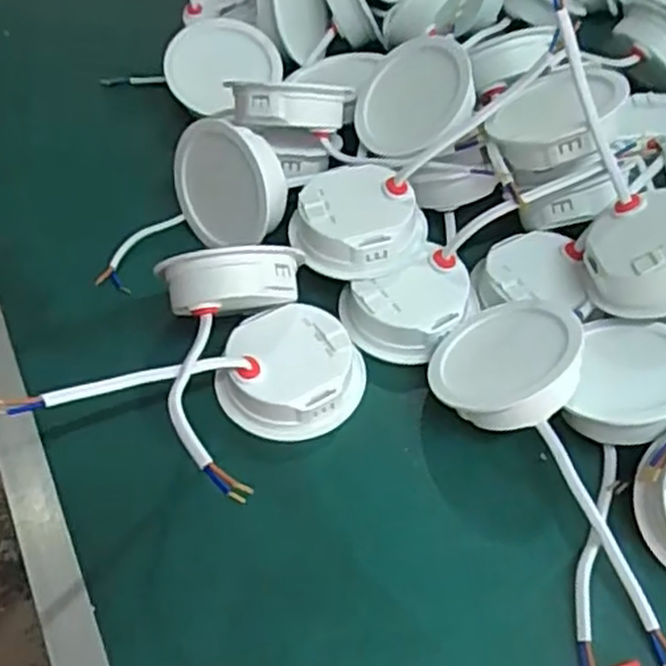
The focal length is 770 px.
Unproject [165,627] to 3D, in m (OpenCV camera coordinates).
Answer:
(-0.068, 0.120, 0.315)

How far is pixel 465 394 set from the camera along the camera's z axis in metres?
0.343

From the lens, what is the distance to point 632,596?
31.1cm

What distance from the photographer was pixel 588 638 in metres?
0.303

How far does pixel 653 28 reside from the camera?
1.592ft

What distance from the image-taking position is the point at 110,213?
49.2 centimetres

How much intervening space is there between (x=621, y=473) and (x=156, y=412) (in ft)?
0.715

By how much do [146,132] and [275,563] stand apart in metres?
0.291

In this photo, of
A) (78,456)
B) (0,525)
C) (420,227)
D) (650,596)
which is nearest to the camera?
(650,596)

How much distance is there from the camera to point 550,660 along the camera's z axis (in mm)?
299

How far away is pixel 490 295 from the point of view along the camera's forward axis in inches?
15.36

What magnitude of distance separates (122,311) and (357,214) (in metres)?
0.135

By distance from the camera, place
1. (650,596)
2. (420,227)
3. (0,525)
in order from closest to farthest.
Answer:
(650,596) → (420,227) → (0,525)

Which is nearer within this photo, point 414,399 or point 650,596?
point 650,596

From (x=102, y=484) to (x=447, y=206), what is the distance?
0.232m

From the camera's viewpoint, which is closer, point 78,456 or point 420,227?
point 78,456

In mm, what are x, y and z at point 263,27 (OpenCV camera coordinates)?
(-45, -197, 502)

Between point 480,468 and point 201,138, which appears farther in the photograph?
point 201,138

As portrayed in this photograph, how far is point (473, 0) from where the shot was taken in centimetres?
52.2

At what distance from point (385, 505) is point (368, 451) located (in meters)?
0.027

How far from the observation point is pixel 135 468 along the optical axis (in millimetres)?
354

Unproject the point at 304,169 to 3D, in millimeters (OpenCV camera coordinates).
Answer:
(-16, -90, 428)

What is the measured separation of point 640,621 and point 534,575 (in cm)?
4.4
